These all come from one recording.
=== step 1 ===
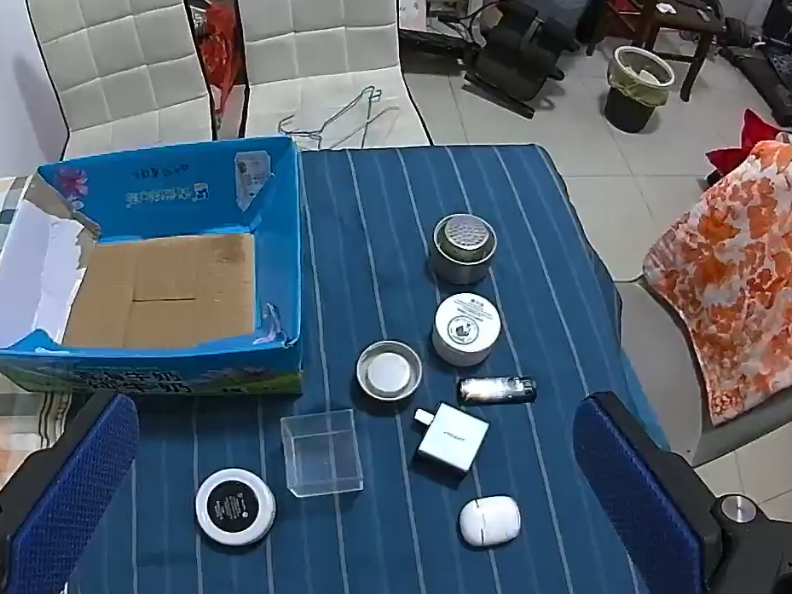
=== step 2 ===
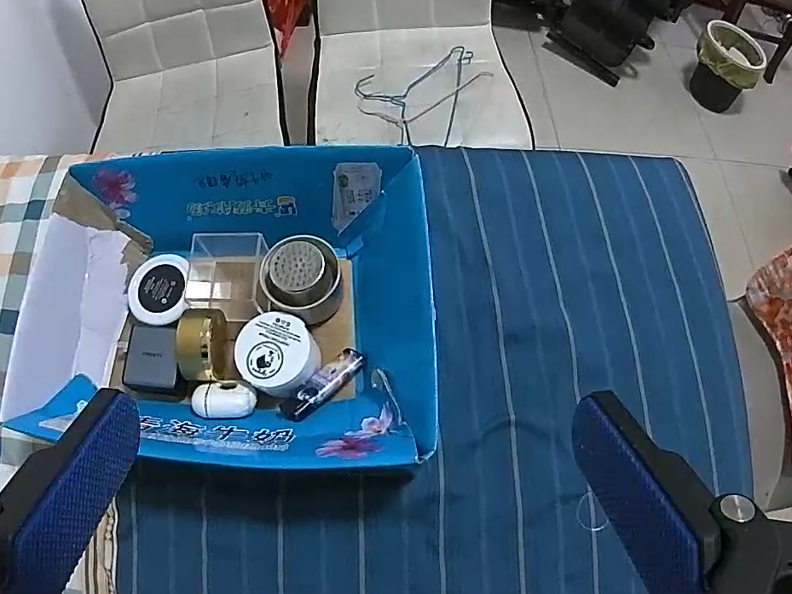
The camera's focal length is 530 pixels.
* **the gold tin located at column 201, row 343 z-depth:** 421 mm
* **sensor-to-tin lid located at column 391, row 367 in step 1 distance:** 518 mm
